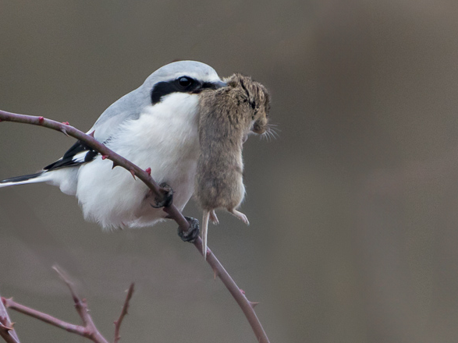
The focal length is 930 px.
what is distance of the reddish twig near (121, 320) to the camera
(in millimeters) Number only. 471
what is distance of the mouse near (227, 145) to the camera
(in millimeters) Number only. 576
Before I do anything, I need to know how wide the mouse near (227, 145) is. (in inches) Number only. 1.1
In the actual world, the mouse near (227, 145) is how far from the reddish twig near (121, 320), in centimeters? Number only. 15.3
